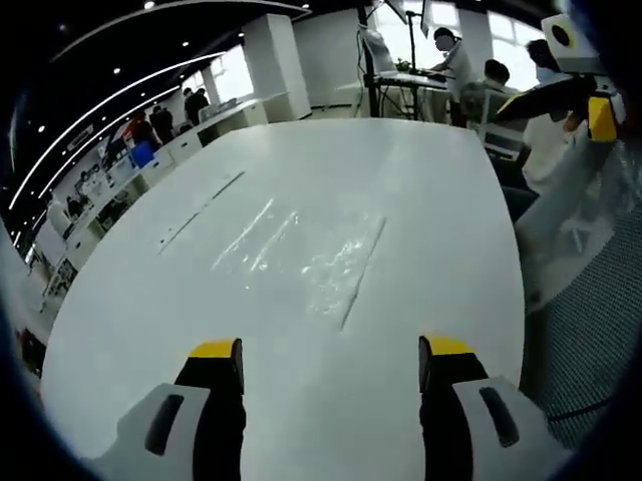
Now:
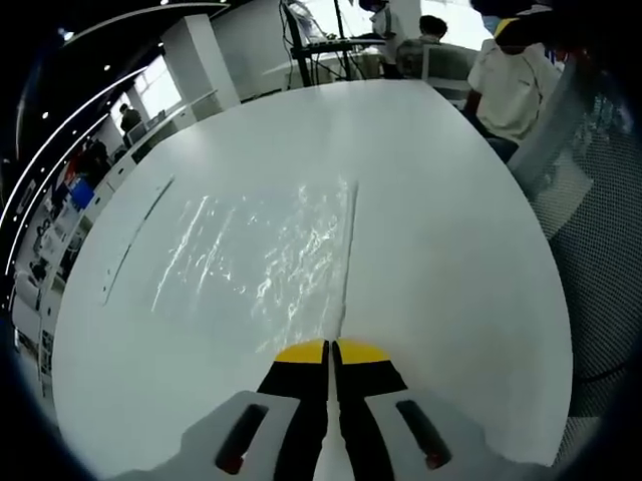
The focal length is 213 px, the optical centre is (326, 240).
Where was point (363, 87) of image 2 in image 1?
[420, 130]
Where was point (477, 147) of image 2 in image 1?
[494, 205]
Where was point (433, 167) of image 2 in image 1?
[448, 216]
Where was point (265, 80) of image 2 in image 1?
[337, 95]
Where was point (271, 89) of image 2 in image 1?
[342, 103]
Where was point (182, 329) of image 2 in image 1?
[230, 285]
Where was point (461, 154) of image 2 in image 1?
[477, 209]
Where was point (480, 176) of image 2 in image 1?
[485, 230]
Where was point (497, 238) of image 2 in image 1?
[476, 280]
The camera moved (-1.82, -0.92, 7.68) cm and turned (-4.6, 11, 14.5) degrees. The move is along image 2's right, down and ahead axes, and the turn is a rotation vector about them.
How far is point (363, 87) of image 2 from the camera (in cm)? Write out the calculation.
In image 1: (420, 130)
Lens distortion: too large to triangulate
Depth by eye ≈ 45.1 cm
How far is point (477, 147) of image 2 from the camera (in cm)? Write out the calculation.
In image 1: (494, 205)
Lens distortion: too large to triangulate
Depth by eye ≈ 21.9 cm
